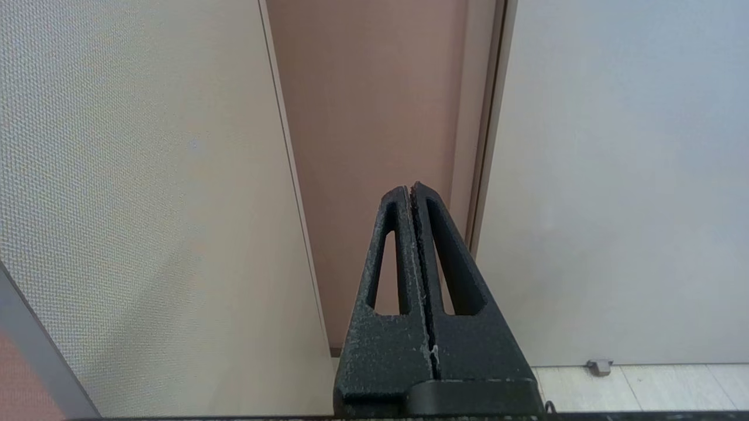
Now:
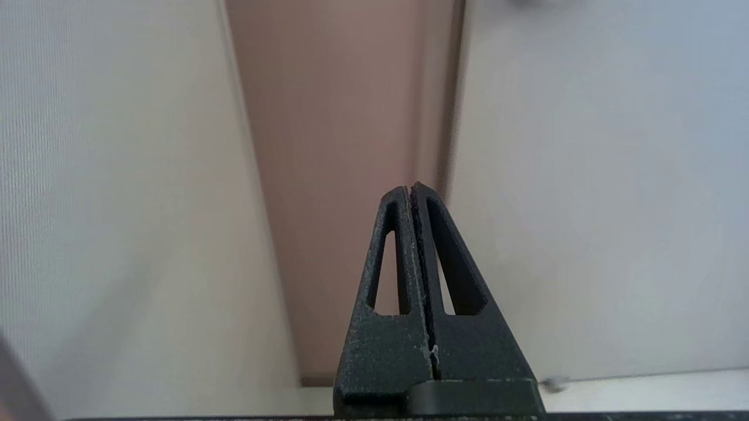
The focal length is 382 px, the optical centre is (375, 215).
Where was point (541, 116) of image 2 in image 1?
[602, 63]
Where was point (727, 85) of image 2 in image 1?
out of view
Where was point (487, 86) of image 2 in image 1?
[541, 28]
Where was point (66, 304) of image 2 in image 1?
[69, 218]
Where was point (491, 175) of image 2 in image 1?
[541, 133]
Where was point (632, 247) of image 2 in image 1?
[700, 219]
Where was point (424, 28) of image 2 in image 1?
out of view
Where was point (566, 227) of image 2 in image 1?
[622, 195]
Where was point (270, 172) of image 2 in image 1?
[301, 130]
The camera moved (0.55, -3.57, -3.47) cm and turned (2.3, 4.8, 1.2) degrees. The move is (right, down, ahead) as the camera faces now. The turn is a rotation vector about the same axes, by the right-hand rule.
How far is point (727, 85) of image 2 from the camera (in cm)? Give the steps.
Same point in image 1: out of view, so can't triangulate
Depth by eye ≈ 52.0 cm
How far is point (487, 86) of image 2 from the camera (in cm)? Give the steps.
Same point in image 1: (541, 28)
Lens distortion: small
Corrected for the turn = (541, 28) rotated by (-2.3, -4.8, -1.2) degrees = (498, 49)
Disparity in y = 49 - 86 = -37 px
Pixels from centre = 49 - 215 = -166 px
Depth = (focal length * move down - pixels from centre * move ahead) / disparity = (382 * (-3.57) - (-166) * (-3.47)) / (-37) = (-1363.74 - 576.02) / (-37) = -1939.76 / (-37) = 52.4 cm
